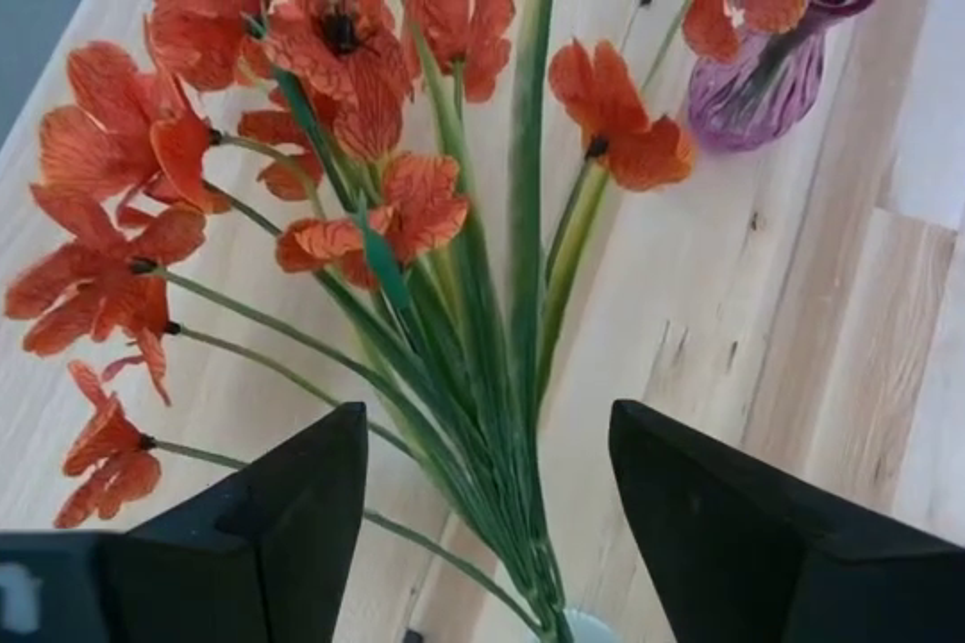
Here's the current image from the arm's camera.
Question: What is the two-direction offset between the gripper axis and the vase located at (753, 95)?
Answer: 14.4 cm right, 6.6 cm up.

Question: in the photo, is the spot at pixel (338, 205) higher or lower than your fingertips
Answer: Higher.

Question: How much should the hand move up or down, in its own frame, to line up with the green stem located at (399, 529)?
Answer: 15.4 cm down.

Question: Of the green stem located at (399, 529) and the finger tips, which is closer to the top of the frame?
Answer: The finger tips.

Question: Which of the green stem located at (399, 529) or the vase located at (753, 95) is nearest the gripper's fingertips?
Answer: The green stem.

